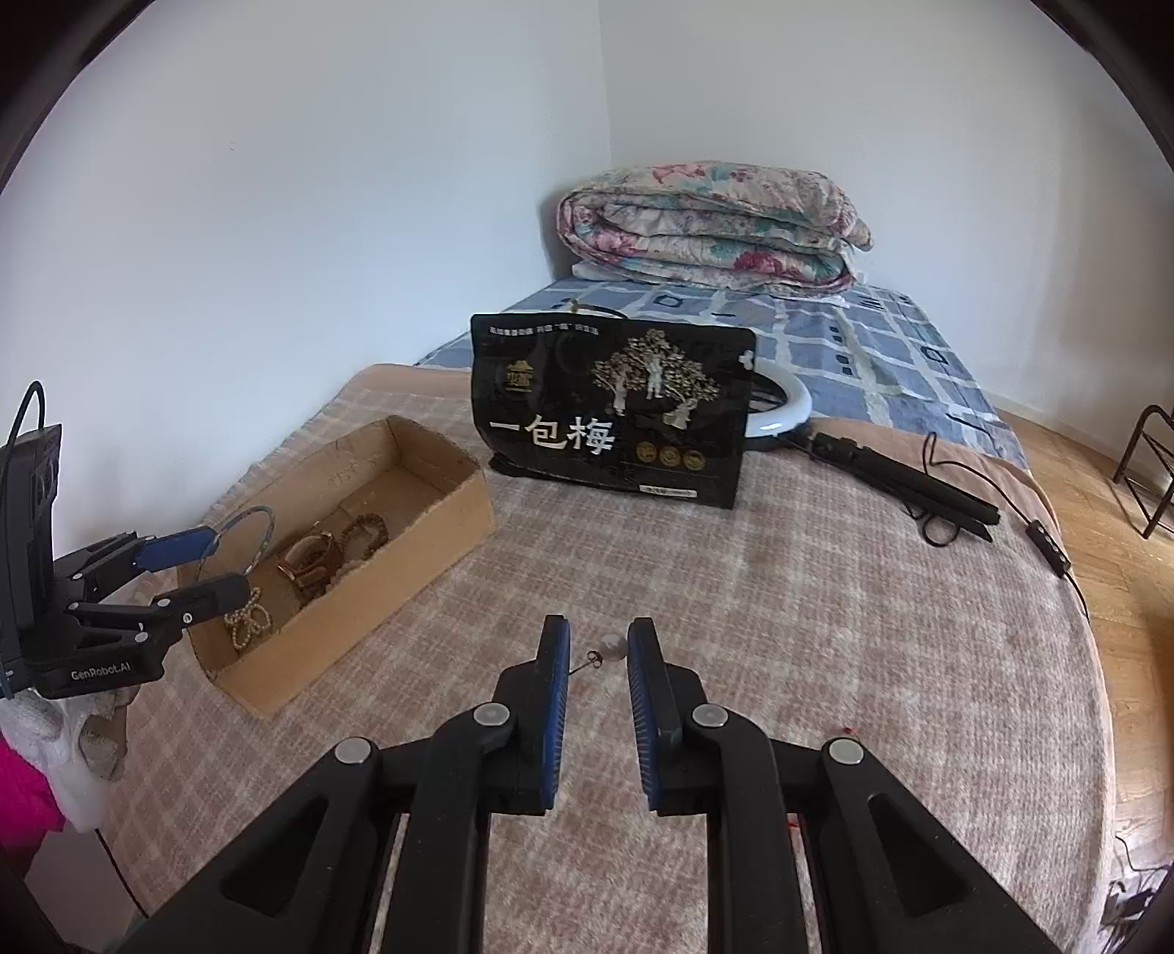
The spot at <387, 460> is 0.02 m above the bed.
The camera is 0.25 m above the bed.
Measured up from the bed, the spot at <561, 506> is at 0.00 m.
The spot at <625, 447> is 0.05 m above the bed.
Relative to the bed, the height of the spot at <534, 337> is 0.13 m.
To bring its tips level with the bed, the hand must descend 0.14 m.
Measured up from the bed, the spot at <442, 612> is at 0.00 m.
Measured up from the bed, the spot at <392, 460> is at 0.02 m.
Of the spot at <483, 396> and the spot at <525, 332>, the spot at <483, 396> is lower.
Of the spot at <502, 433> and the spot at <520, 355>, the spot at <502, 433> is lower.
